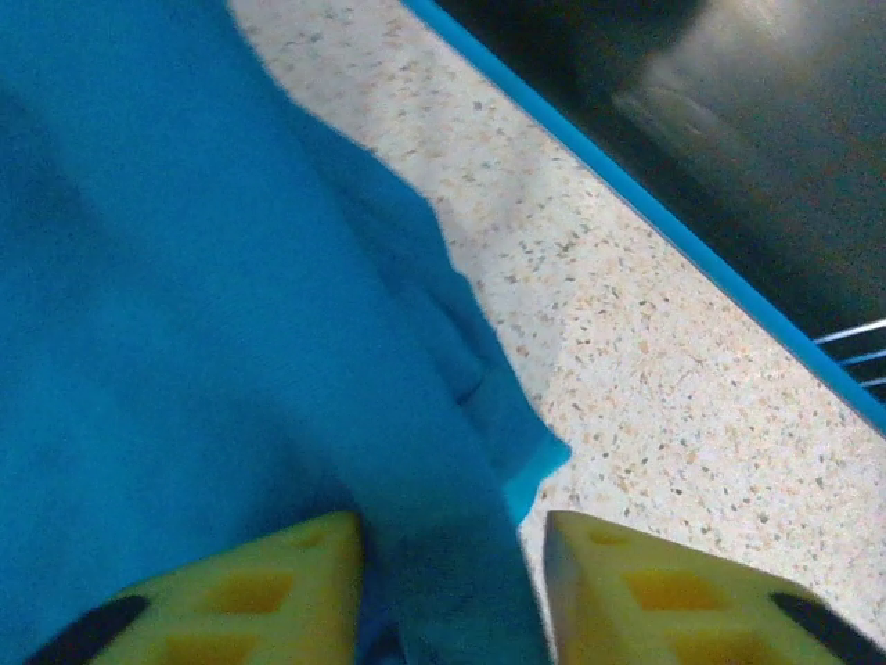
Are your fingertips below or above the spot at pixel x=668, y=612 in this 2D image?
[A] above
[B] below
[A]
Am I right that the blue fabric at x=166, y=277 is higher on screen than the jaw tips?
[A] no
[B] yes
[B]
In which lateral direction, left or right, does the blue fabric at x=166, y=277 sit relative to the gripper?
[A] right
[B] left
[B]
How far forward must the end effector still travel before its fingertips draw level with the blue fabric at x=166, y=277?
0.023 meters
